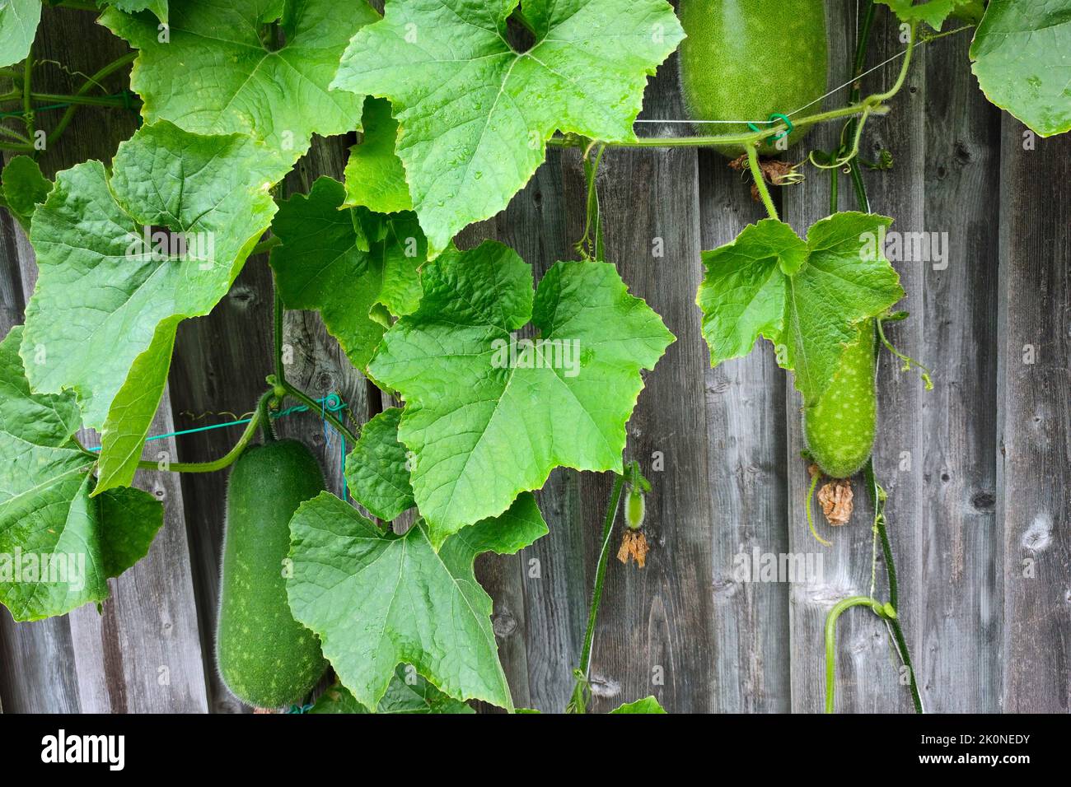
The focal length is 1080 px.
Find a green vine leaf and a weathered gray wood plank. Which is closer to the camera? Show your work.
Green vine leaf: pixel (137, 277), depth ≈ 85.2 cm
Weathered gray wood plank: pixel (956, 392), depth ≈ 108.3 cm
Compare the depths: 85.2 < 108.3
Closer: green vine leaf
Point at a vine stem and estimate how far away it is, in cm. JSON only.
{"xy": [732, 138], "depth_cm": 91.1}
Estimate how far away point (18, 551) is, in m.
0.892
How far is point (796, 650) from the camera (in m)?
1.099
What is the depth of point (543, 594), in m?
1.123
